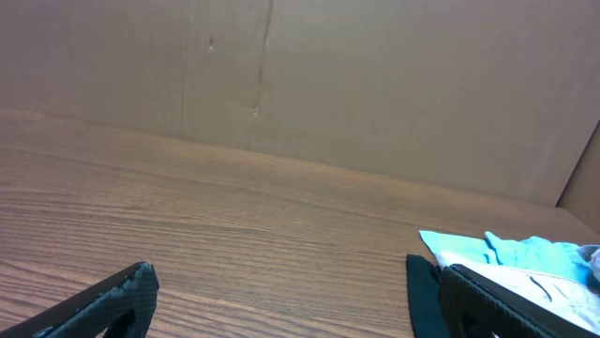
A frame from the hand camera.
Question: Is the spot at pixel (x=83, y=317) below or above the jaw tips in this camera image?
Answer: below

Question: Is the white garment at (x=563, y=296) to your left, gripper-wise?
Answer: no

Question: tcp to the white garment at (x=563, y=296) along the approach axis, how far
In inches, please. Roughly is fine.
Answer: 8 inches

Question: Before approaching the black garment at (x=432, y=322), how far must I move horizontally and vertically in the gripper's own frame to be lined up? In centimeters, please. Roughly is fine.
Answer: 14 centimeters to the right / 21 centimeters down

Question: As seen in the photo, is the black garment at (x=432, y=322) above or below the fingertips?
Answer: below

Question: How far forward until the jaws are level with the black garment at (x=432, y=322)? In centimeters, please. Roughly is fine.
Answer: 15 centimeters

